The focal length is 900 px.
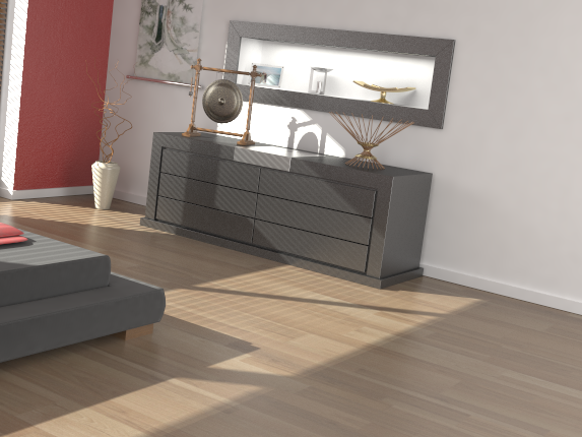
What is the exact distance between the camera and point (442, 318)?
4426mm

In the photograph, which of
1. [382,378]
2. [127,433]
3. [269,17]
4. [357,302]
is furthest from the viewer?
[269,17]

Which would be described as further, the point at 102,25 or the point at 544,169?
the point at 102,25

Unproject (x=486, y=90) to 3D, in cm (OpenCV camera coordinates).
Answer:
(108, -71, 506)

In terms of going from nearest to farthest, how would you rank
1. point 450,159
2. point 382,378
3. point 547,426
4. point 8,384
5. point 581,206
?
1. point 8,384
2. point 547,426
3. point 382,378
4. point 581,206
5. point 450,159

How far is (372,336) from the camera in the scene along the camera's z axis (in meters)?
3.97

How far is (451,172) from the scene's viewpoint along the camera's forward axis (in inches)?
205

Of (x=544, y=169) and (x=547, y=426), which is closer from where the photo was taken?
(x=547, y=426)

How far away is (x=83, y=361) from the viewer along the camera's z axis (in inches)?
126

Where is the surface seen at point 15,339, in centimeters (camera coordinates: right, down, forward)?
(-92, 40, 297)

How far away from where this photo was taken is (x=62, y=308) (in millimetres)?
3162

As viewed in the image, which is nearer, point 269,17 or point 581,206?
point 581,206

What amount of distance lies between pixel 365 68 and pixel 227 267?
66.5 inches

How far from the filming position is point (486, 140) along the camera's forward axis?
16.7 feet

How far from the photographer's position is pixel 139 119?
647cm

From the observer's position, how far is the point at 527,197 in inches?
196

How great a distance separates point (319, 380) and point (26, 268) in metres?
1.13

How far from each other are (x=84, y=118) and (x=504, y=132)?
121 inches

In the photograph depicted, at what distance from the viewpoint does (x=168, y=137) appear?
560 centimetres

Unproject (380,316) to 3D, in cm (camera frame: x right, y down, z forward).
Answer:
(42, 46, 432)

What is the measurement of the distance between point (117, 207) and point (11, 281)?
3.18 meters

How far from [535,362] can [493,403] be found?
658 millimetres

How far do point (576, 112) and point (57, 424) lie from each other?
10.8ft
